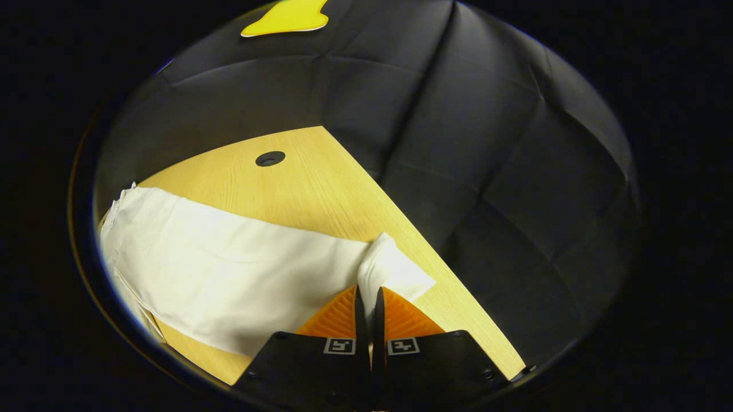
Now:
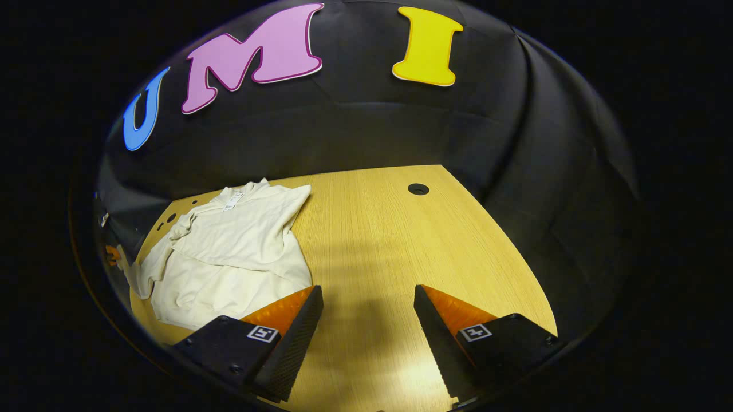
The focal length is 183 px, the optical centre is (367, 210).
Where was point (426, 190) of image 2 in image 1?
[280, 158]
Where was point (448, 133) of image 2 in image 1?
[321, 84]
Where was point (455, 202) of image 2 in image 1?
[316, 168]
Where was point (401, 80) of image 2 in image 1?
[252, 37]
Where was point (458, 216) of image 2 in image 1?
[314, 188]
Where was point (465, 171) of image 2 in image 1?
[354, 131]
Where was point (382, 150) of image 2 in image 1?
[235, 120]
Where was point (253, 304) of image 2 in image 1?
out of view
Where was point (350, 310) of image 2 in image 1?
out of view
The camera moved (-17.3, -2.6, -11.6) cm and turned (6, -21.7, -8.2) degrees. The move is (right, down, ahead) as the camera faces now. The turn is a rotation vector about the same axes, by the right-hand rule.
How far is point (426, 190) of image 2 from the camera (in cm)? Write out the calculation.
In image 1: (280, 158)
Lens distortion: too large to triangulate
Estimated depth ≈ 44.9 cm
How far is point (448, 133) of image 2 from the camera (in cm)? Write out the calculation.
In image 1: (321, 84)
Lens distortion: too large to triangulate
Estimated depth ≈ 46.6 cm
